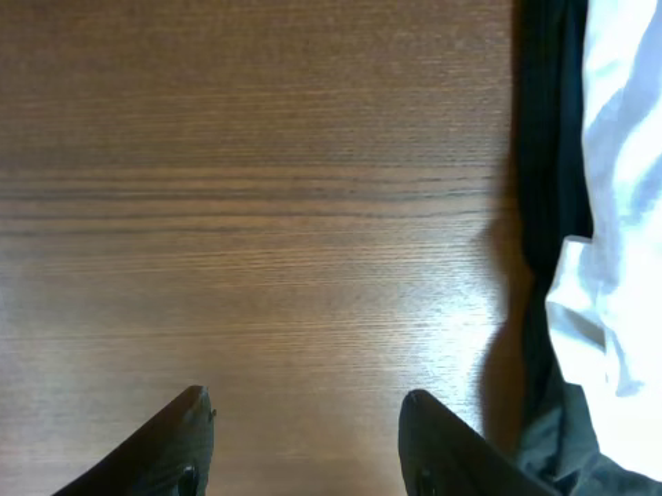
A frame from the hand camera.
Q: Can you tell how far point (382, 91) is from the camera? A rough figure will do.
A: about 0.23 m
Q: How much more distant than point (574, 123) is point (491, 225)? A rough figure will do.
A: about 0.04 m
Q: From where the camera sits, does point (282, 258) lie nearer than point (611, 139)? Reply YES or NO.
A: NO
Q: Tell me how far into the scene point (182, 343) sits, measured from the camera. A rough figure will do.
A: about 0.28 m
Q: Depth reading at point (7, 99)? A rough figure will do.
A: about 0.22 m
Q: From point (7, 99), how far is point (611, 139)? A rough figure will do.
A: about 0.29 m
